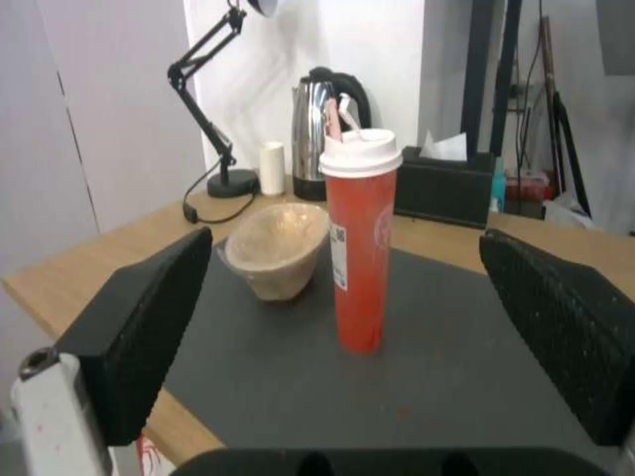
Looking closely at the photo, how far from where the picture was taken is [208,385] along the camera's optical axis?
36.9cm

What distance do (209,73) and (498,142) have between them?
1099 mm

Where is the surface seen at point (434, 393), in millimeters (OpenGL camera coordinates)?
(125, -126, -344)

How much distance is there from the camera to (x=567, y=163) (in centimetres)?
223.5

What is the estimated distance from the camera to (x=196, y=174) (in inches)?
50.13

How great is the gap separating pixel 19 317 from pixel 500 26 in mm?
1753

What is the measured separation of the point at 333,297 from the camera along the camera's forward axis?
49.3 cm

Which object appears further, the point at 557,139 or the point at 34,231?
the point at 557,139

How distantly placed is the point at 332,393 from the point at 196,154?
1095 millimetres

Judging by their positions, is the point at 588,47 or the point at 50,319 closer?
the point at 50,319

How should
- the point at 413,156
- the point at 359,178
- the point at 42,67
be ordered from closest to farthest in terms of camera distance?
1. the point at 359,178
2. the point at 413,156
3. the point at 42,67

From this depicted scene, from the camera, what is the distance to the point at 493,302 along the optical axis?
46.0 centimetres

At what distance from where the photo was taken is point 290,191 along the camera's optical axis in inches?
35.13

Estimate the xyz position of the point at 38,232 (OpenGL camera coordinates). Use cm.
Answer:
(-88.7, 1.2, -101.0)

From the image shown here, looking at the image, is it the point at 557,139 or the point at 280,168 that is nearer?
the point at 280,168

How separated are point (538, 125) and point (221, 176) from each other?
243.6 cm

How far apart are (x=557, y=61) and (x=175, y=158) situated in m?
2.512

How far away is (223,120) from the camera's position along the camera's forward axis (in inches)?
45.83

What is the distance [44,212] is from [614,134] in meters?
3.092

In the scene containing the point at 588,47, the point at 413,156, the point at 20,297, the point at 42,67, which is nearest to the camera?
the point at 20,297

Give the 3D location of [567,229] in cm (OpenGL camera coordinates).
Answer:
(49.9, 1.3, -63.9)

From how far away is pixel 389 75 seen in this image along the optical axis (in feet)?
2.538

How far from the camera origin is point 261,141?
108.3cm
